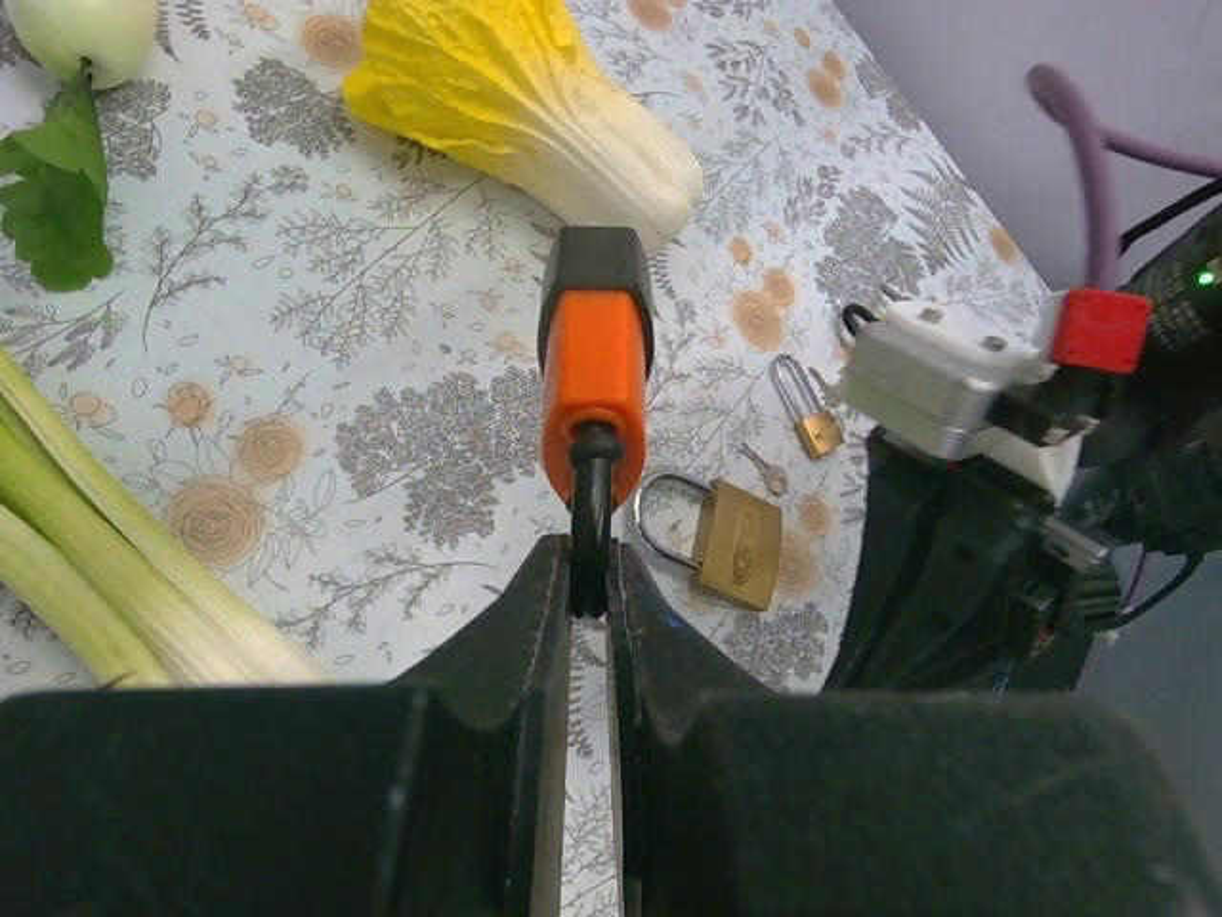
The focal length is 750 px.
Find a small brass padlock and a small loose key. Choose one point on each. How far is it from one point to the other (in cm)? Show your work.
Small brass padlock: pixel (816, 425), depth ~ 50.8 cm
Small loose key: pixel (764, 469), depth ~ 48.4 cm
Gap across the image ~ 5.0 cm
Depth gap = 50.8 - 48.4 = 2.4 cm
Total distance = sqrt(gap across the image**2 + depth gap**2) = sqrt(5.0**2 + 2.4**2) = 5.5 cm
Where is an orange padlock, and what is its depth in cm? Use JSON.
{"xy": [596, 373], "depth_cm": 13.1}
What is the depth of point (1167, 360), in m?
0.232
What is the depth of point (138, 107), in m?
0.361
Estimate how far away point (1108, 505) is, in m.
0.259
